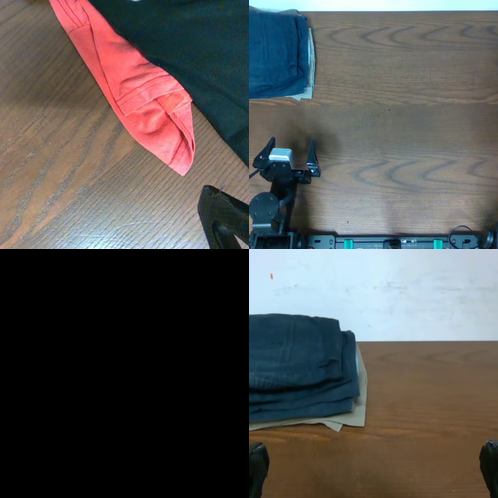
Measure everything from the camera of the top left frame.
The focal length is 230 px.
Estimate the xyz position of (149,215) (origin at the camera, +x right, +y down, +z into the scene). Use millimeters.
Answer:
(23, 90, 227)

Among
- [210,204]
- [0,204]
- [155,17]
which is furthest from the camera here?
[155,17]

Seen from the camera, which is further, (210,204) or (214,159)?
(214,159)

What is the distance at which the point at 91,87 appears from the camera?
0.783 feet

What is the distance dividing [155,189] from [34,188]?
0.399ft

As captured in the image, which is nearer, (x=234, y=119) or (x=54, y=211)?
(x=54, y=211)

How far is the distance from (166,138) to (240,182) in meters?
0.085

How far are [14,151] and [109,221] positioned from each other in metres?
0.120

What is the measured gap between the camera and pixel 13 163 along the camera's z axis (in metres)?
0.220

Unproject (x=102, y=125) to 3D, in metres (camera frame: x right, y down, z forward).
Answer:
(-0.023, 0.001, 0.234)

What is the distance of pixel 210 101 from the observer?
238 mm

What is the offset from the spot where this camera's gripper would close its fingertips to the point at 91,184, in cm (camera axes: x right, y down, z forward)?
(-1.7, 2.7, 13.2)

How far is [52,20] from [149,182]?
0.207 m

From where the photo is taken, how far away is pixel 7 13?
241 millimetres

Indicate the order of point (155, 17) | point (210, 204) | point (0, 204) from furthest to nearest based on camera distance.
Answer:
point (155, 17)
point (0, 204)
point (210, 204)

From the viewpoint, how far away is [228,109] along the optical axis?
9.51 inches

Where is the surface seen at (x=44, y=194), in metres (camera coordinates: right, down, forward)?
(-0.082, 0.072, 0.219)

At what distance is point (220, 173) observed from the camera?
23.9 cm

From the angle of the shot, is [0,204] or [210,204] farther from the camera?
[0,204]

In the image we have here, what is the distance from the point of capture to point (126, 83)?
225 mm

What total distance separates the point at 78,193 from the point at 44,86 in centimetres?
12.0

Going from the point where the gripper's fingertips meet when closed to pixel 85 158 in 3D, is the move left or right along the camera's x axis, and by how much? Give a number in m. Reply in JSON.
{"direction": "left", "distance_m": 0.024}

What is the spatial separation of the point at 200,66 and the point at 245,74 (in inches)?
1.85

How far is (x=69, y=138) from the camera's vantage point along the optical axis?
0.752 feet

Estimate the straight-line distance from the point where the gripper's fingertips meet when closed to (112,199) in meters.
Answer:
0.138

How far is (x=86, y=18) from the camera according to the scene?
239 millimetres

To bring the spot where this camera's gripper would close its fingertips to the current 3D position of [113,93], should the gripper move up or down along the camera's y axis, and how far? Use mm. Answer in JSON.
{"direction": "up", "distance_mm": 66}
